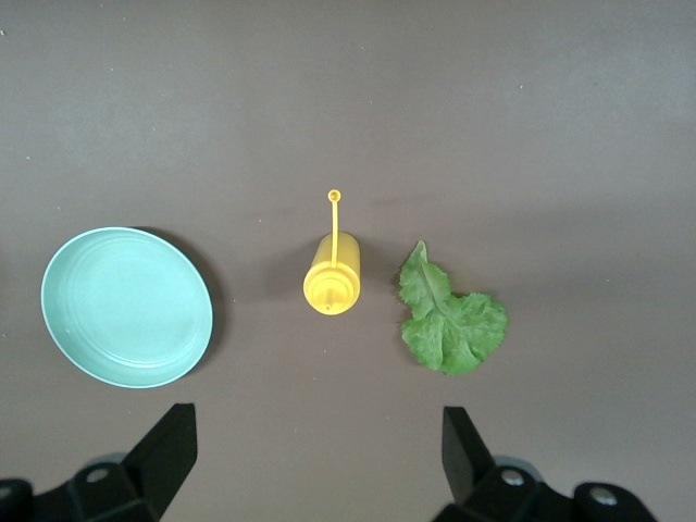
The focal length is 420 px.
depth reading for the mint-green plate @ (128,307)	20 inches
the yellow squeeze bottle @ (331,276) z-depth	13 inches
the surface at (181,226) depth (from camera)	19 inches
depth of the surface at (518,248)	19 inches
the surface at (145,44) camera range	17 inches
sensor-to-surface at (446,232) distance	19 inches
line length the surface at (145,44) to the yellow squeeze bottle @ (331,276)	13 inches
